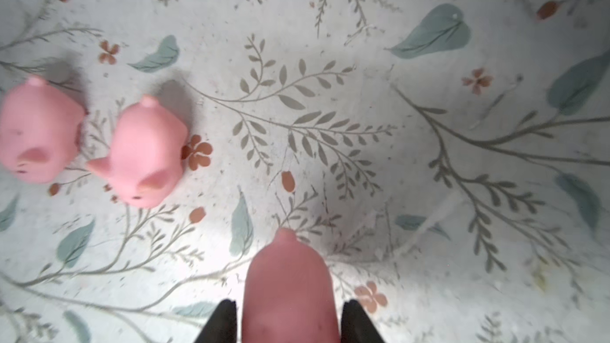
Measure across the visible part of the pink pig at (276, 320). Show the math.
Physical span ≈ 2.9 cm
Edges: (242, 313), (339, 334)
Apparent span = √((339 - 242)² + (334 - 313)²) = 99 px
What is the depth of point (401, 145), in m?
0.13
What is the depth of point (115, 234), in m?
0.16
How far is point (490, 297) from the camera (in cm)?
12.8
